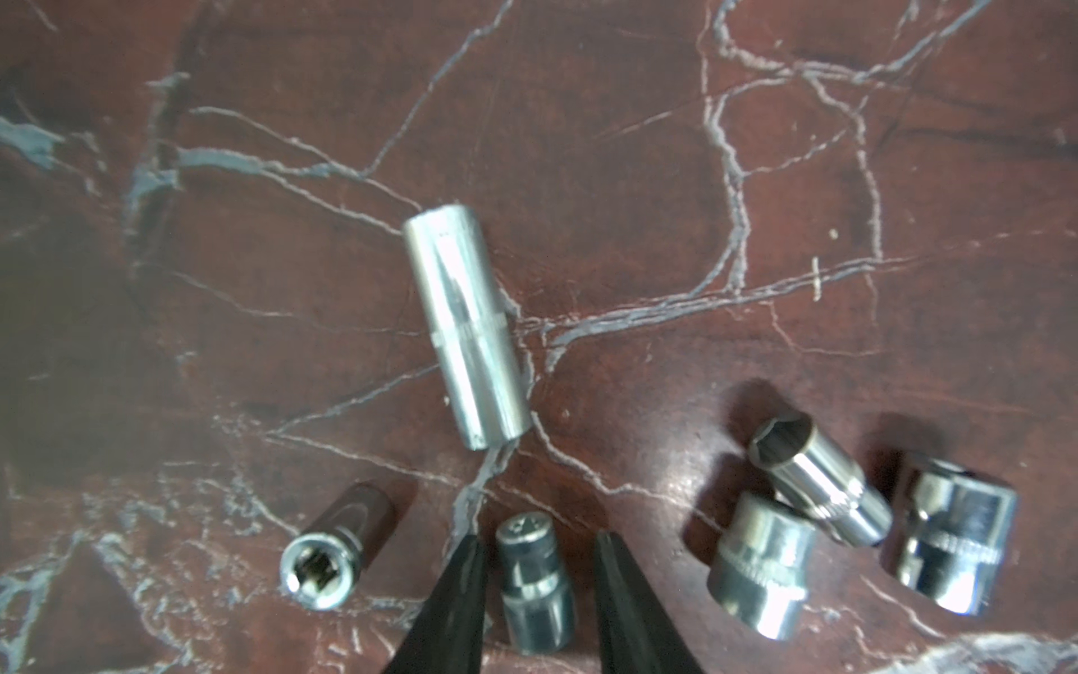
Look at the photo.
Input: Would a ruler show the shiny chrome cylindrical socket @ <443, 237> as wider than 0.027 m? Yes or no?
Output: no
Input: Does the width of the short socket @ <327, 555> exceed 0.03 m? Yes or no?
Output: no
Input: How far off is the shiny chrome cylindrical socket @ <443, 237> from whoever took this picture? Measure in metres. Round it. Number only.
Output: 0.08
